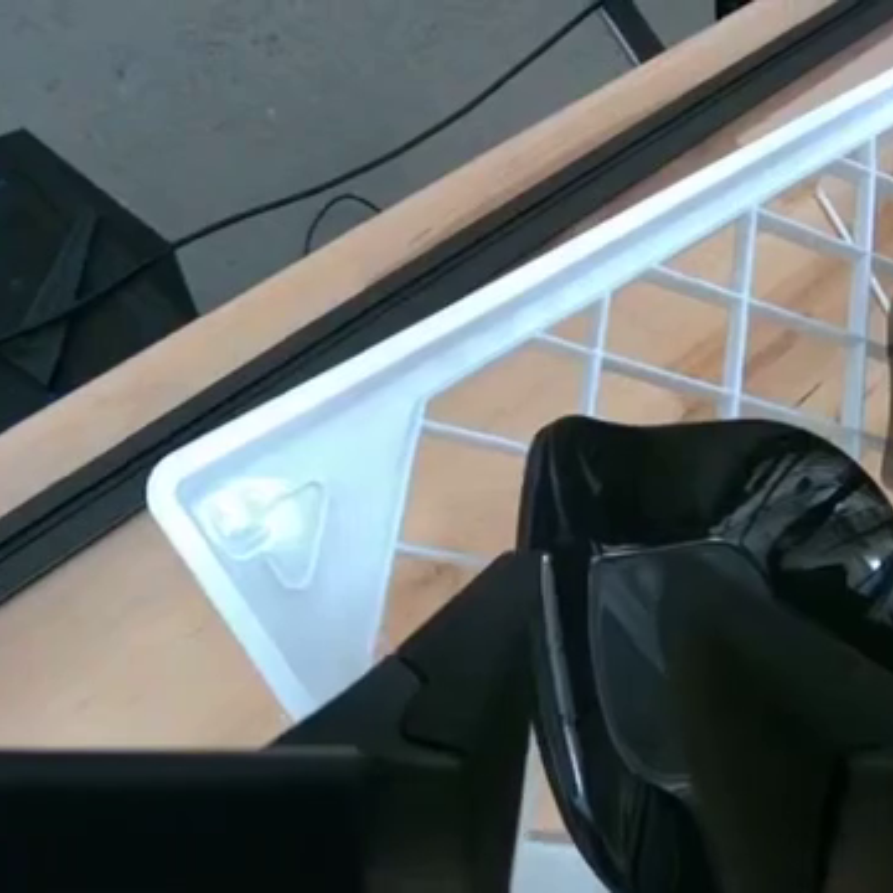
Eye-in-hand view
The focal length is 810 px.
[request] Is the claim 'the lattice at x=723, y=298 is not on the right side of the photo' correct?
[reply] no
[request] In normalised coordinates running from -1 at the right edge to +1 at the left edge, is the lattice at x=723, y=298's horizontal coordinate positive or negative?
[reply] negative
